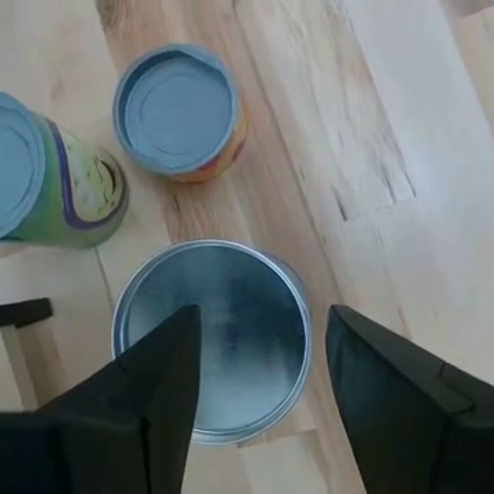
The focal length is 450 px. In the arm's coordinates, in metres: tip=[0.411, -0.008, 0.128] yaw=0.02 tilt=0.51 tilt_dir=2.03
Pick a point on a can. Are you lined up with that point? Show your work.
Can: at (13, 183)
Going straight down, the gripper lands at: (284, 315)
Offset right in the picture: about -0.116 m
Offset up in the picture: about 0.053 m
Picture right, in the arm's axes = (cos(yaw), sin(yaw)) = (cos(0.02), sin(0.02)) = (1.000, 0.020)
Picture up, in the arm's axes = (-sin(yaw), cos(yaw)) = (-0.020, 1.000)
Move = offset right * picture right + offset up * picture up = -0.116 * (1.000, 0.020) + 0.053 * (-0.020, 1.000) = (-0.117, 0.051) m
Goal = tip + move = (0.411, -0.008) + (-0.117, 0.051) = (0.294, 0.043) m
Distance to move = sqrt((-0.117)^2 + 0.051^2) = 0.128 m
Lined up (within 0.02 m)? 0.128 >= 0.02, so no
